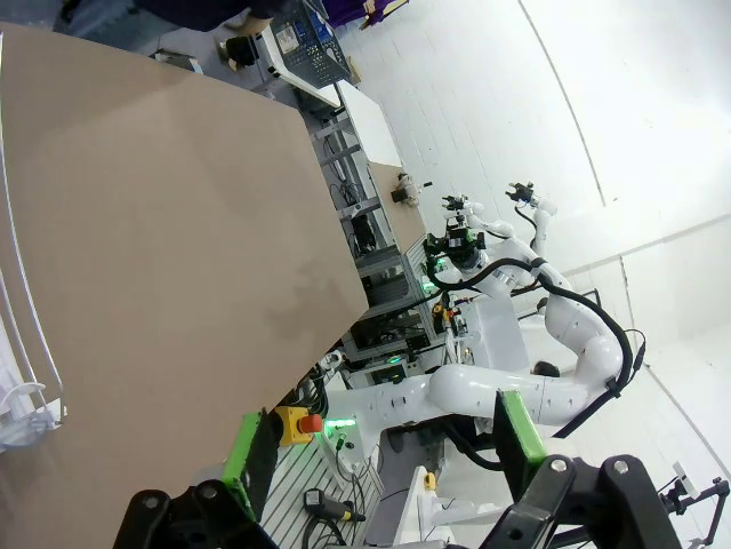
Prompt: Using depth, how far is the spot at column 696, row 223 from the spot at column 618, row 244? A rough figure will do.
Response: Straight line: 3 feet.

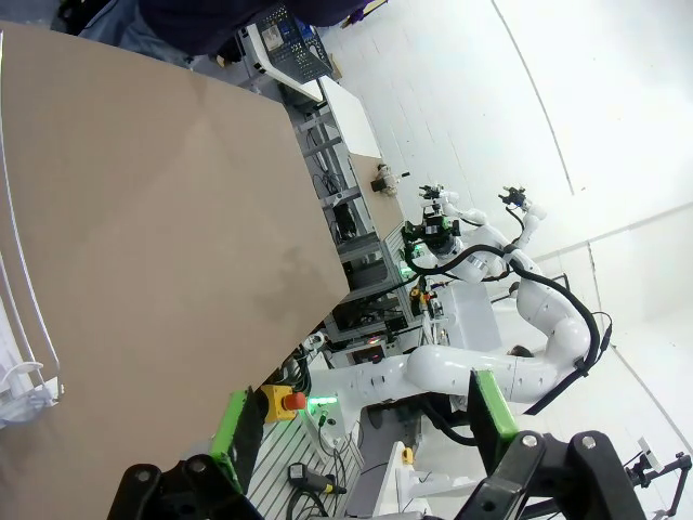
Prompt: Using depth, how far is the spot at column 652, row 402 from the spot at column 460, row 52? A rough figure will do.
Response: Straight line: 12 feet.

